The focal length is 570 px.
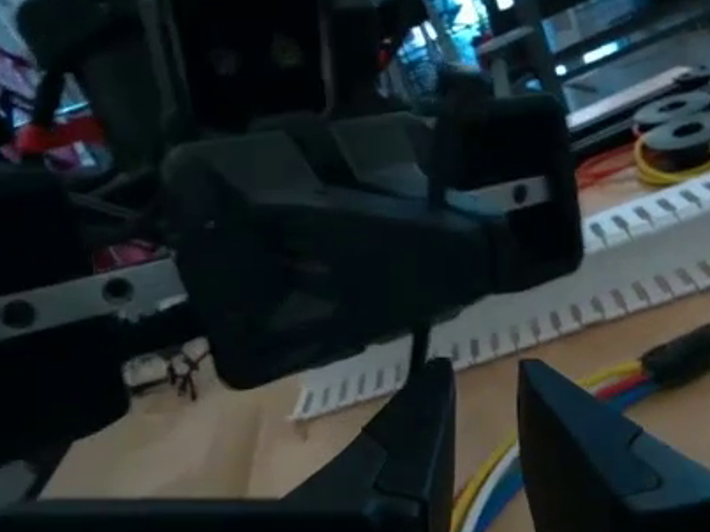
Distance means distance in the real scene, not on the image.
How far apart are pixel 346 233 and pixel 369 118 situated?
0.207ft

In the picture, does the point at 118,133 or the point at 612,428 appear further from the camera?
the point at 118,133

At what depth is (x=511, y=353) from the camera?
0.349 metres

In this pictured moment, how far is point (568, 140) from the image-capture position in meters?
0.185

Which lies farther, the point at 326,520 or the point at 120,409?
the point at 120,409

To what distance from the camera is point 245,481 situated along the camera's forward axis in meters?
0.362

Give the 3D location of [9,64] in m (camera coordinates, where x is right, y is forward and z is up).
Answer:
(-1.409, 2.522, 0.827)

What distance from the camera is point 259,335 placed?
0.141 m

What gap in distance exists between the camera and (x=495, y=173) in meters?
0.181

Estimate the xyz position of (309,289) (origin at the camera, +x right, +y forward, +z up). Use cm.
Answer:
(-1.0, 13.6, -0.6)

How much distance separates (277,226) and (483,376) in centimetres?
24.4

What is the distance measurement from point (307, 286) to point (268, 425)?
0.959ft

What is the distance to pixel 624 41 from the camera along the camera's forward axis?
3003mm

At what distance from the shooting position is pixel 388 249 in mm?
120

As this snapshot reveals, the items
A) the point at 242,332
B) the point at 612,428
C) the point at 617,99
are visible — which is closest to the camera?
the point at 612,428

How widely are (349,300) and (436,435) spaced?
0.061 meters

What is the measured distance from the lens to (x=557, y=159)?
186 mm

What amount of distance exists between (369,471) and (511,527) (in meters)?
0.218

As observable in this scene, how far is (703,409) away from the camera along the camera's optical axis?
24.9 centimetres

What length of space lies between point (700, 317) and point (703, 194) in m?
0.071

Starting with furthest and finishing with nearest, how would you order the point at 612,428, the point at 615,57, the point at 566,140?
1. the point at 615,57
2. the point at 566,140
3. the point at 612,428

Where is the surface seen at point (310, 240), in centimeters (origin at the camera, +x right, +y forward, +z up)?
(-1.0, 13.2, 0.6)

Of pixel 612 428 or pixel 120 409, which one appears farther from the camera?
pixel 120 409
